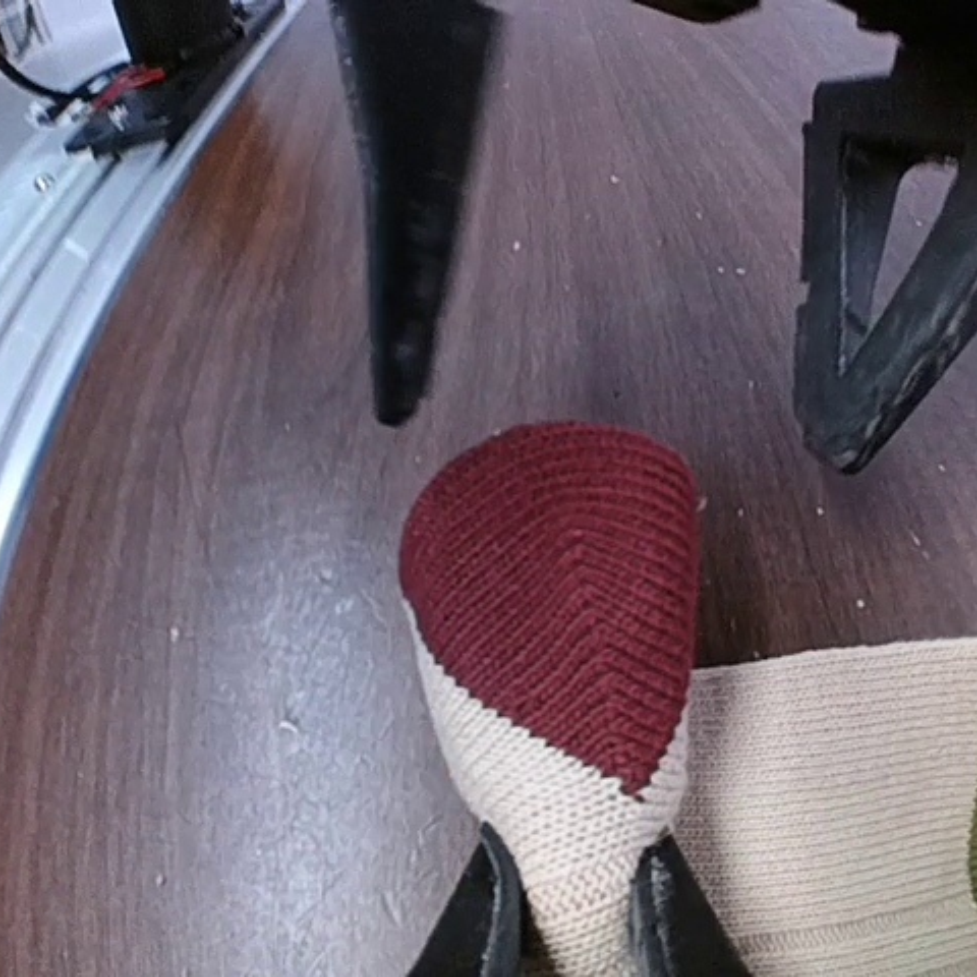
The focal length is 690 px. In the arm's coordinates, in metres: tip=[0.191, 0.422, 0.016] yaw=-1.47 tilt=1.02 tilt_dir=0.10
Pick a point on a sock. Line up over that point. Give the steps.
Sock: pixel (975, 805)
Spot straight below the gripper: (578, 854)
Gap right in the image ≈ 0.071 m
Gap up in the image ≈ 0.002 m
Image right, in the arm's axes = (cos(yaw), sin(yaw)) = (cos(-1.47), sin(-1.47)) = (0.101, -0.995)
Image up, in the arm's axes = (-sin(yaw), cos(yaw)) = (0.995, 0.101)
Move = gap right × image right + gap up × image up = 0.071 × (0.101, -0.995) + 0.002 × (0.995, 0.101) = (0.009, -0.070) m
Target = tip + move = (0.191, 0.422) + (0.009, -0.070) = (0.200, 0.352) m
Length of the move = √(0.009² + (-0.070)²) = 0.071 m
Lined up before moving (within 0.02 m)? 0.071 ≥ 0.02, so no
